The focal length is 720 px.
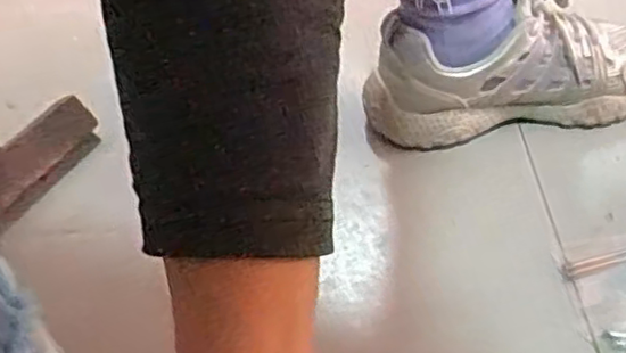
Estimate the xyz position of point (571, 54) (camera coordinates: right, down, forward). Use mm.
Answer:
(186, -90, 505)

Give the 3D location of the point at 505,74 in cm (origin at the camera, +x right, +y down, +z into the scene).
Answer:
(13.5, -7.3, 49.9)

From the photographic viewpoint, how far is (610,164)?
0.52 meters

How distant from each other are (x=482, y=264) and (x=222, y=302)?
0.28m

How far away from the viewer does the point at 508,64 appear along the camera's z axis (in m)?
0.49

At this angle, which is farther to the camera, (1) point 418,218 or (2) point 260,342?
(1) point 418,218

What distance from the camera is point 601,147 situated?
530 mm

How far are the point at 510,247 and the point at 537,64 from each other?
0.14 m

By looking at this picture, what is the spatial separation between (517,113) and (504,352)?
203 mm

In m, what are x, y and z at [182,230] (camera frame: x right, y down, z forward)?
(-0.041, 0.018, 0.249)

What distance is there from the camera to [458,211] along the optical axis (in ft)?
1.62

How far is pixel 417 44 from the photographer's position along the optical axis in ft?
1.62

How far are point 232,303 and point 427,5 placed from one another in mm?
302

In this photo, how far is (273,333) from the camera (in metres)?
0.21

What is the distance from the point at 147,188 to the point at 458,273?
0.836ft

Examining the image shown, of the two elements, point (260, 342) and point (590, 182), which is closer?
point (260, 342)

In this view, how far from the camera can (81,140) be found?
1.861ft

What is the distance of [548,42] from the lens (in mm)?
495

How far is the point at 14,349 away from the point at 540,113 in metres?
0.40

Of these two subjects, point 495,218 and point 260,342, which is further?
point 495,218

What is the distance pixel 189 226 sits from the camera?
0.25 m
